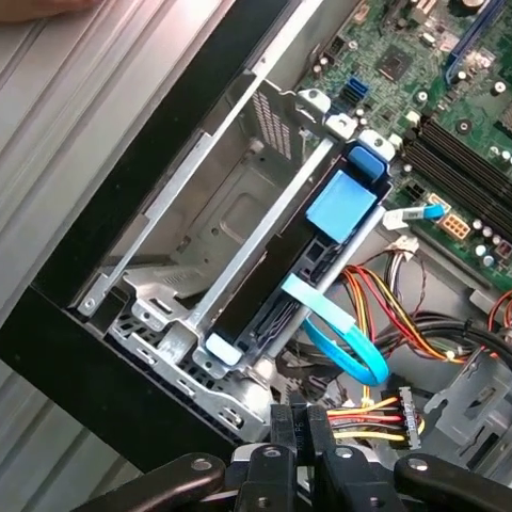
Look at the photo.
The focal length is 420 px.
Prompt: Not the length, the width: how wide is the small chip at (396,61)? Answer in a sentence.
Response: The physical width of the small chip at (396,61) comes out to 0.020 metres.

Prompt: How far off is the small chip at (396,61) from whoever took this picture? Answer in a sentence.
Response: As far as I can tell, the small chip at (396,61) is 0.317 metres from the camera.

